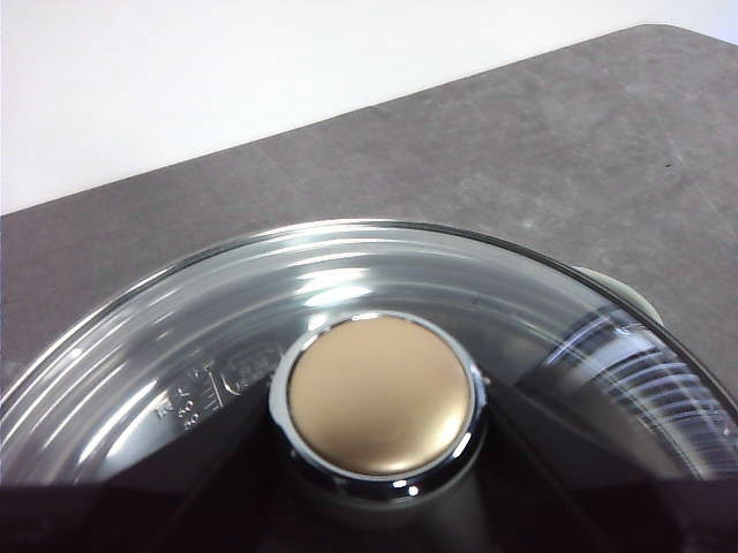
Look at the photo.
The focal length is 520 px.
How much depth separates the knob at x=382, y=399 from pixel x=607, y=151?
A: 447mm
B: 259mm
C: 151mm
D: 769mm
A
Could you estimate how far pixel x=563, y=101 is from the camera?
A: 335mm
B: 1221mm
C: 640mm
C
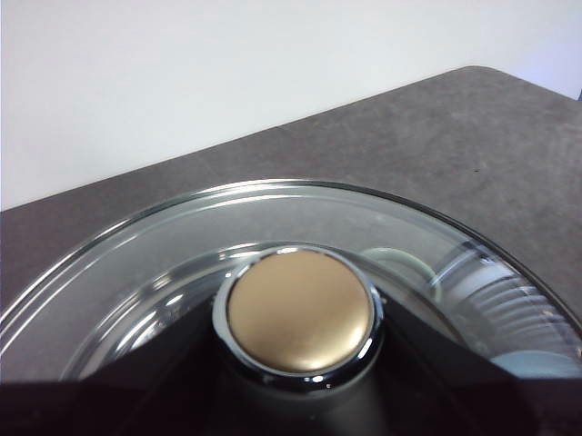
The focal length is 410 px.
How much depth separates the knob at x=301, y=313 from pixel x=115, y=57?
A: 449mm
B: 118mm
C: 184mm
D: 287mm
A
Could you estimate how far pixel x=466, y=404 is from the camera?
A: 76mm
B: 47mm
A
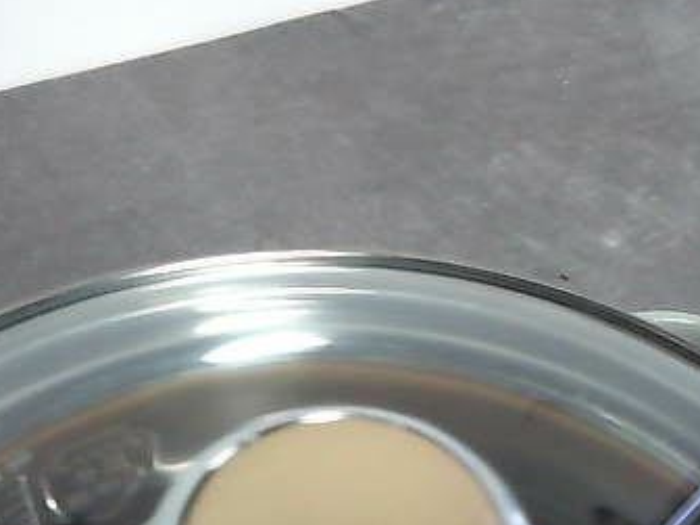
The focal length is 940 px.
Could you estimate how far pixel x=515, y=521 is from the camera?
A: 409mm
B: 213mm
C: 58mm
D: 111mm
D
